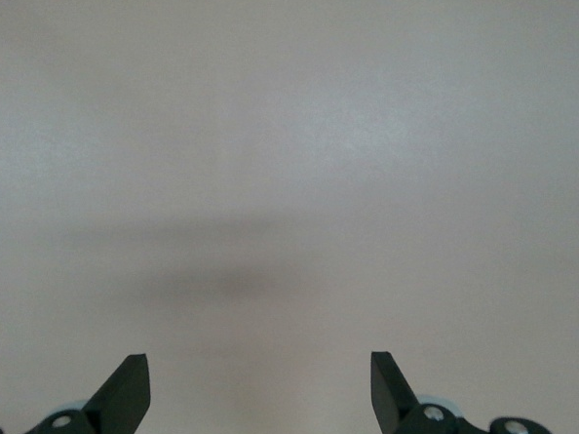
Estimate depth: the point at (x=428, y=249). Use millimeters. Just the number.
586
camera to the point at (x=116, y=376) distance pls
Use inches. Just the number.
5
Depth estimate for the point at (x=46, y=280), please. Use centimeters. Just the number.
61
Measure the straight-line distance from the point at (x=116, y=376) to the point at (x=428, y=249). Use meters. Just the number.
0.53
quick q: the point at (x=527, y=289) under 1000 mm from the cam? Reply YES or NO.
YES
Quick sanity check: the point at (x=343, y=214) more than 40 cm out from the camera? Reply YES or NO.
YES
